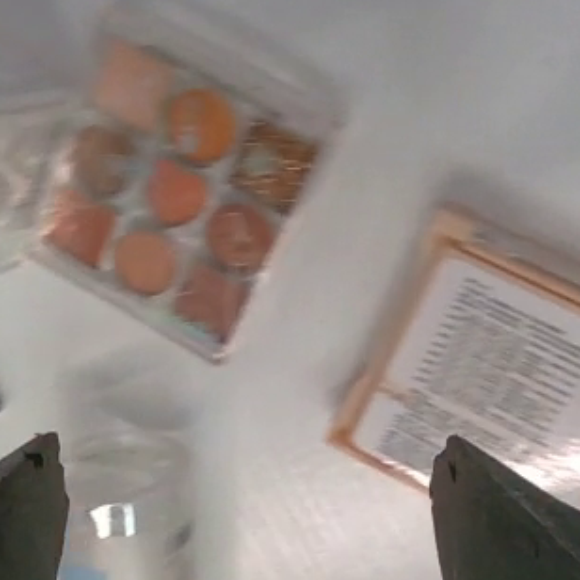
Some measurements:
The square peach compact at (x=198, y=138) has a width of 64 millimetres.
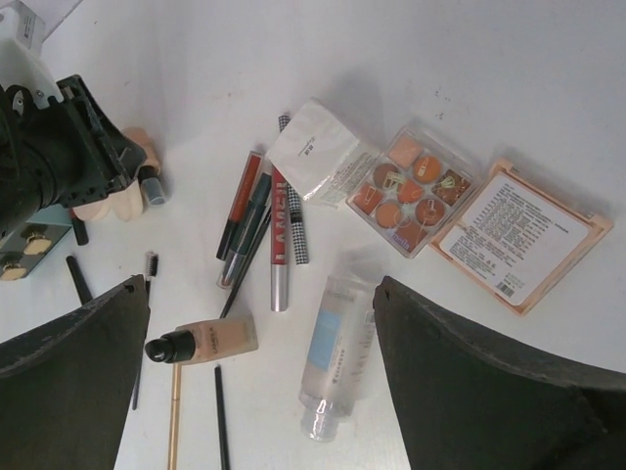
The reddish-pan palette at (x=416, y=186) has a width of 70 millimetres.
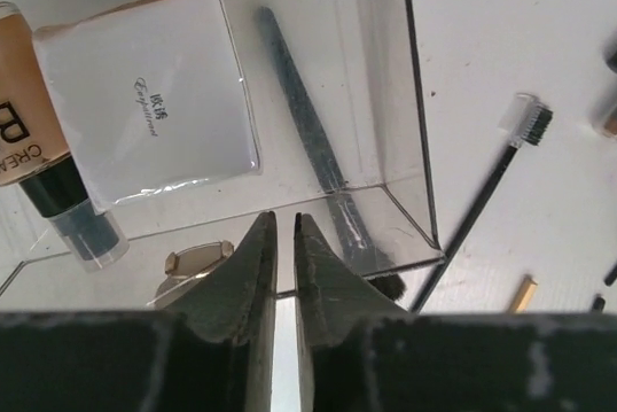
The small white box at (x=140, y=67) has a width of 56 millimetres.
